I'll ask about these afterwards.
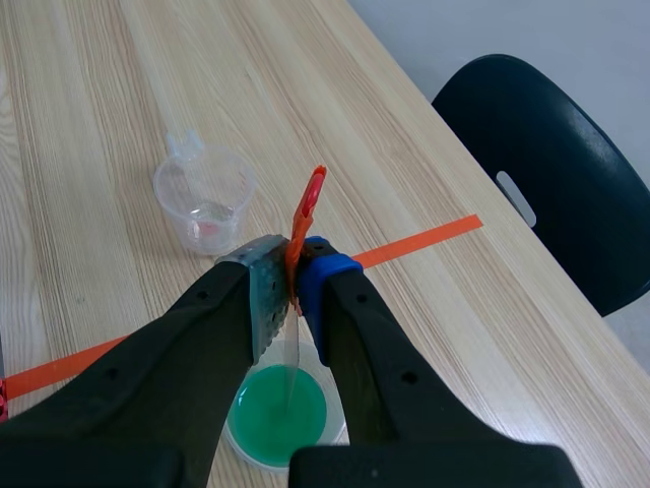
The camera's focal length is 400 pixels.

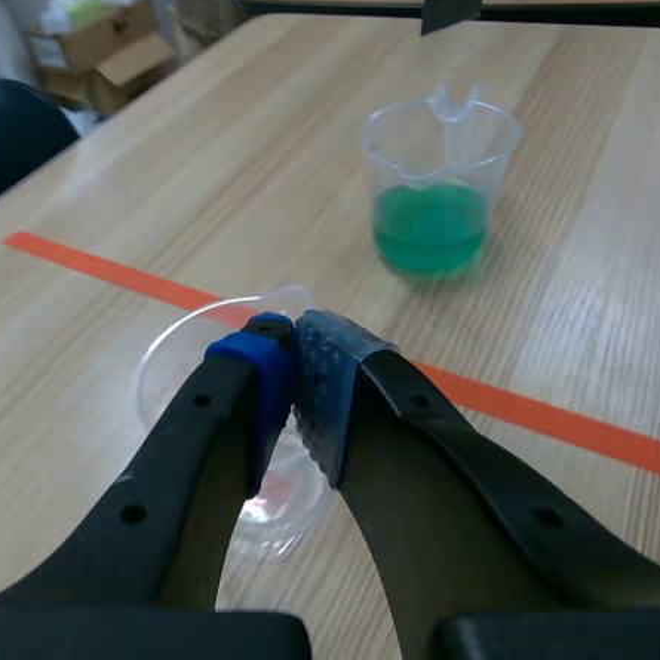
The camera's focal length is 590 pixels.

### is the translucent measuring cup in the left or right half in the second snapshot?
Right.

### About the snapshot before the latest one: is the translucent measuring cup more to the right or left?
Left.

